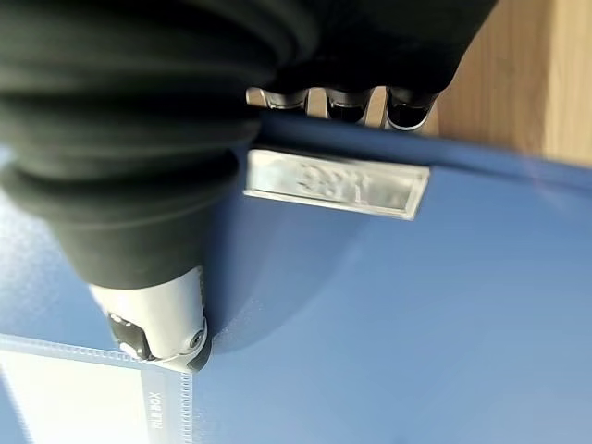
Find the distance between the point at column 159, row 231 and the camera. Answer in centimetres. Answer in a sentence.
In camera coordinates, the point at column 159, row 231 has a depth of 6.4 centimetres.
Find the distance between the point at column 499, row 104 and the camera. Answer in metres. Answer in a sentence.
Measured from the camera, the point at column 499, row 104 is 0.449 metres away.
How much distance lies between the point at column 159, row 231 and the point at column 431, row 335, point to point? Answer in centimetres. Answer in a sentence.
The real-world distance between the point at column 159, row 231 and the point at column 431, row 335 is approximately 9.9 centimetres.
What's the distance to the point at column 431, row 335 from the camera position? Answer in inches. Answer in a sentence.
In this image, the depth of the point at column 431, row 335 is roughly 4.2 inches.
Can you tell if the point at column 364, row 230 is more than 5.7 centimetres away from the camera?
yes
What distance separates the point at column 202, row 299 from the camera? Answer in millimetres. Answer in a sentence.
Relative to the camera, the point at column 202, row 299 sits at a depth of 102 millimetres.
